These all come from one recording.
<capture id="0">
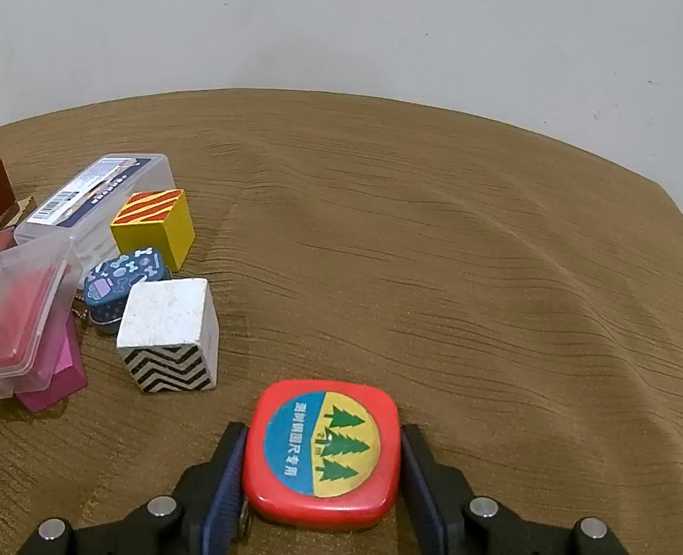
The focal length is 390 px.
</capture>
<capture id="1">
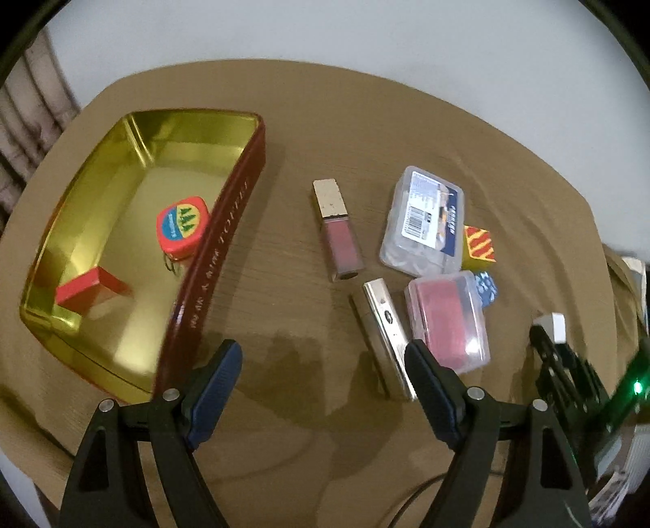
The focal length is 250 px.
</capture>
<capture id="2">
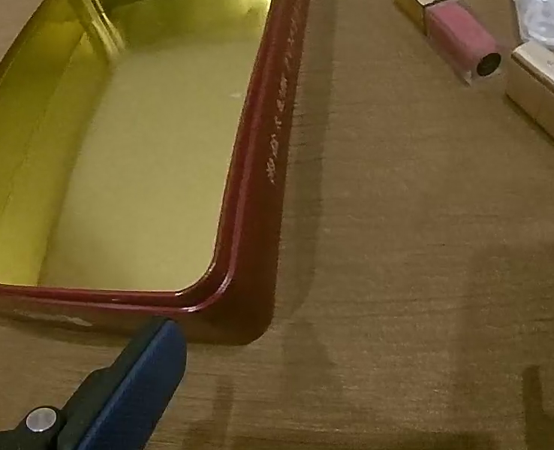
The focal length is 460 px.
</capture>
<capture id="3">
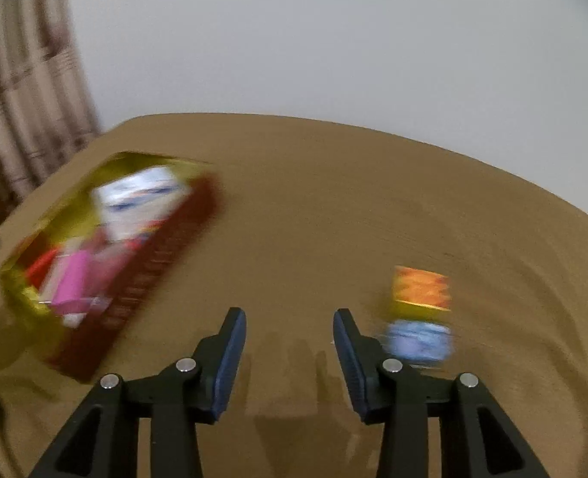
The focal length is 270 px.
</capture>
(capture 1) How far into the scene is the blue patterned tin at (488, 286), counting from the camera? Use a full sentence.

The scene depth at the blue patterned tin at (488, 286) is 198 mm.

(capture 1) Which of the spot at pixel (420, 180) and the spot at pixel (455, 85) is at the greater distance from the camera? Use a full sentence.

Of the spot at pixel (420, 180) and the spot at pixel (455, 85), the one with the larger depth is the spot at pixel (455, 85).

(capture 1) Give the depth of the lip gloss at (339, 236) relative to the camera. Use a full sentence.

From the lens, the lip gloss at (339, 236) is about 197 mm away.

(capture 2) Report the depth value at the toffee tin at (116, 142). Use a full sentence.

From the lens, the toffee tin at (116, 142) is about 258 mm away.

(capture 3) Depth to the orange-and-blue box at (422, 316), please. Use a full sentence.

The orange-and-blue box at (422, 316) appears at a camera distance of 154 mm.

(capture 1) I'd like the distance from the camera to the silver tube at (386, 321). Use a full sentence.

Looking through the camera, the silver tube at (386, 321) is about 171 mm away.

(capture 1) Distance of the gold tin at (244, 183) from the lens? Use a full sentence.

The gold tin at (244, 183) lies at roughly 183 mm from the camera.

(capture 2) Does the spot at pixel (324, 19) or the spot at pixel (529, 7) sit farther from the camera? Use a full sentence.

For the spot at pixel (324, 19) versus the spot at pixel (529, 7), the deeper object is the spot at pixel (324, 19).

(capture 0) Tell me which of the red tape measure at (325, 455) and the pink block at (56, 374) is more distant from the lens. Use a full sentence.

Seen from the camera, of the red tape measure at (325, 455) and the pink block at (56, 374) the further one is the pink block.

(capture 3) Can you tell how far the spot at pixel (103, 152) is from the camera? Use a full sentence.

The range from the camera to the spot at pixel (103, 152) is 408 mm.

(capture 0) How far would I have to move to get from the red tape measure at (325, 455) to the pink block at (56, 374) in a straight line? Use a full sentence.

Between the red tape measure at (325, 455) and the pink block at (56, 374), the distance is 112 mm.

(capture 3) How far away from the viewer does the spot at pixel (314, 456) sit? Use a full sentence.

Measured from the camera, the spot at pixel (314, 456) is 112 mm away.

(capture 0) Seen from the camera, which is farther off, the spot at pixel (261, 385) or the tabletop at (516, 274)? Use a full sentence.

Looking at the spot at pixel (261, 385) and the tabletop at (516, 274), the one further back is the tabletop at (516, 274).

